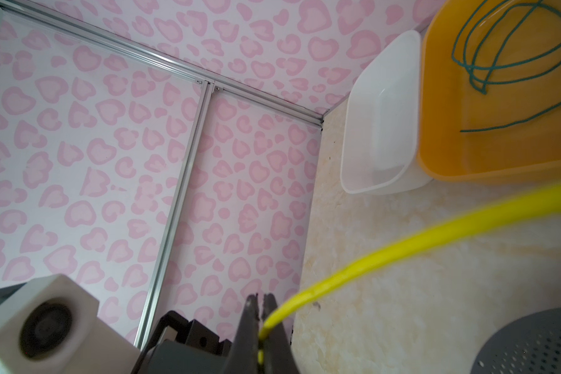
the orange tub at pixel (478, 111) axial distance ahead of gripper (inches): 8.6
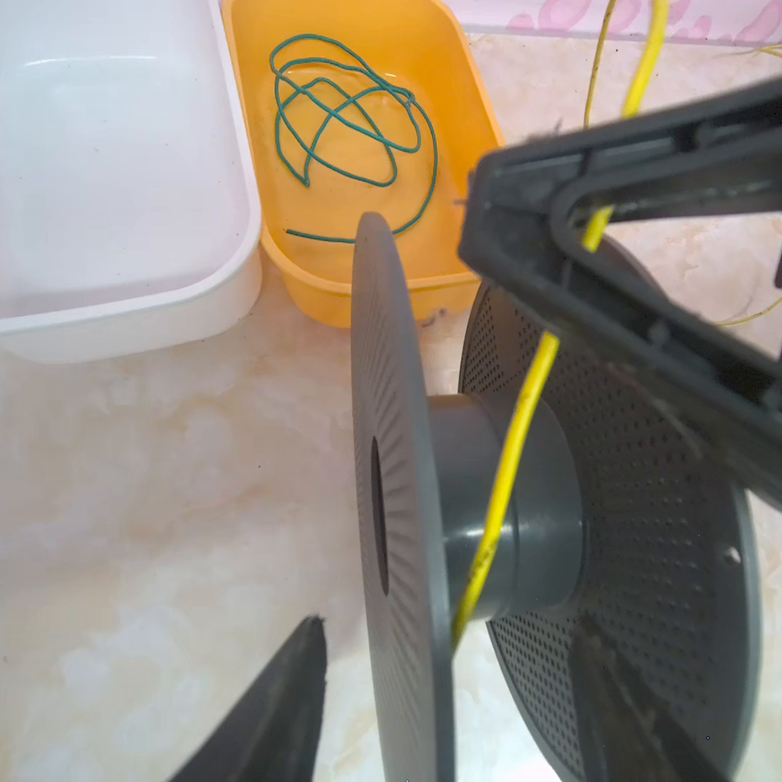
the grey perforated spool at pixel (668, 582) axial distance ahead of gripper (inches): 0.6
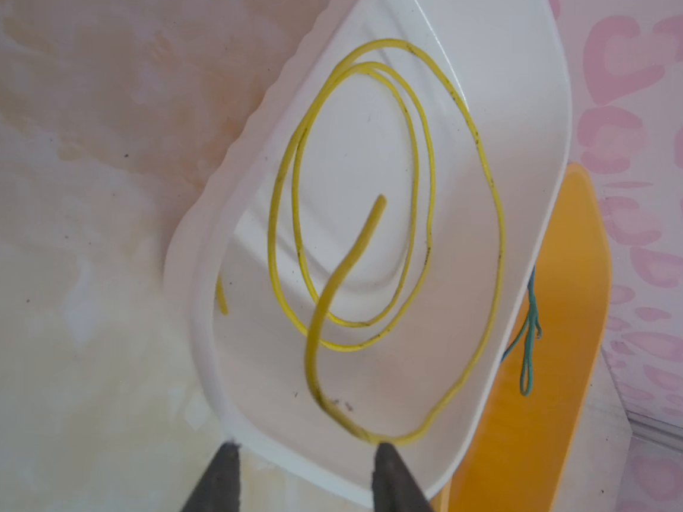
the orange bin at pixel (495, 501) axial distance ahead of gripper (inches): 4.7
